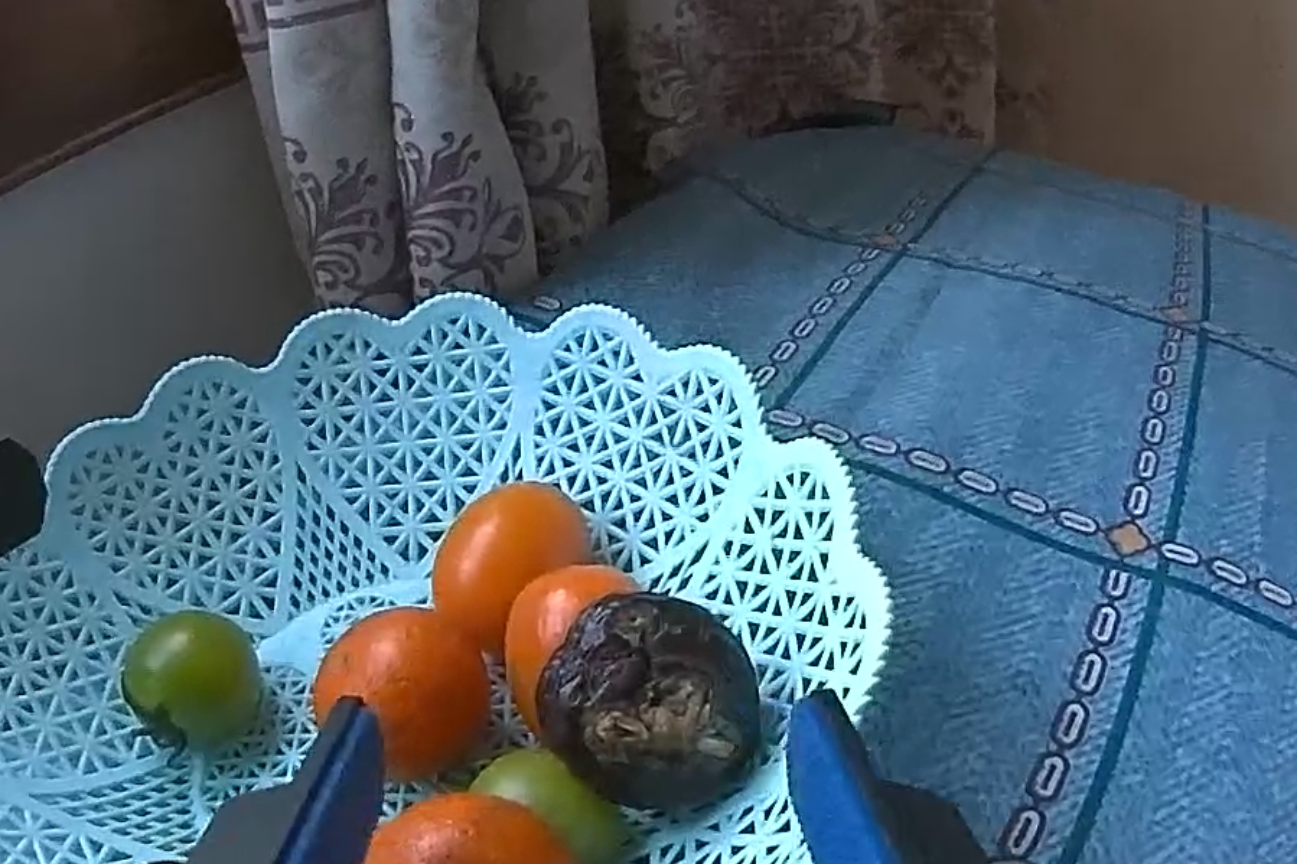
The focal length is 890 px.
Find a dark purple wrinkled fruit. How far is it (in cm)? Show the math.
Position in the image: (647, 694)
Opposite edges: (564, 637), (749, 769)
Apparent size = √((749 − 564)² + (769 − 637)²) = 227 px
Physical size ≈ 4.1 cm
Depth = focal length × physical size / apparent size = 890 × 4.1 / 227 = 16.1 cm
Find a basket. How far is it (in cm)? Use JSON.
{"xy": [293, 492], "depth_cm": 24.8}
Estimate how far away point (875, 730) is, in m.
0.19
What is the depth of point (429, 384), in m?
0.25
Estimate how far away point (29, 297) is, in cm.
27.8
